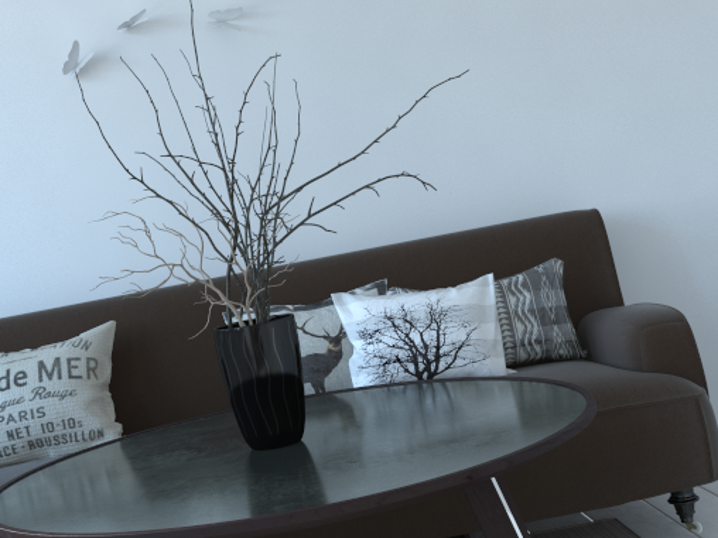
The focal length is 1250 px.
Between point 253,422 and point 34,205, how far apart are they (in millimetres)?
1576

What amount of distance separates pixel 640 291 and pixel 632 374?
0.92m

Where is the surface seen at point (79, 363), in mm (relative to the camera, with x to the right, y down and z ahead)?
(-788, 268, 3486)

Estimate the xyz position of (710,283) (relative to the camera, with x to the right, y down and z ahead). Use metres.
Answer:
(1.10, 0.04, 4.11)

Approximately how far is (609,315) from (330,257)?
827 millimetres

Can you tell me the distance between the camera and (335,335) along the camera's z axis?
3.48m

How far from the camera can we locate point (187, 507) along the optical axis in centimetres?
222

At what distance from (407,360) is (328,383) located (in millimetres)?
236

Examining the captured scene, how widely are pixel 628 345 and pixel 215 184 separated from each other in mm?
1374

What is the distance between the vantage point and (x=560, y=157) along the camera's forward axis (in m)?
4.05

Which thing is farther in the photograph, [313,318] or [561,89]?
[561,89]

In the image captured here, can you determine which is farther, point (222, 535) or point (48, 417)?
point (48, 417)

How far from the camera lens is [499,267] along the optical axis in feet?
12.4

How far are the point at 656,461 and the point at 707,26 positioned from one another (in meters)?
1.62

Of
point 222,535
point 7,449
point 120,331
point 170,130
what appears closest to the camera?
point 222,535

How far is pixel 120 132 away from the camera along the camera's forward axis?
3.90 meters

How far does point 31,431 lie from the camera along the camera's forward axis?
339 cm

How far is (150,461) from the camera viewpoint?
276 centimetres

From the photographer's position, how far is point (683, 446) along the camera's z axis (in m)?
3.12

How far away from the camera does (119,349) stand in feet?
12.0

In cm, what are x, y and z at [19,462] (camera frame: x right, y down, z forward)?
(-94, 54, 340)

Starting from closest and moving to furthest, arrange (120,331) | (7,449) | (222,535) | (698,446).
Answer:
1. (222,535)
2. (698,446)
3. (7,449)
4. (120,331)
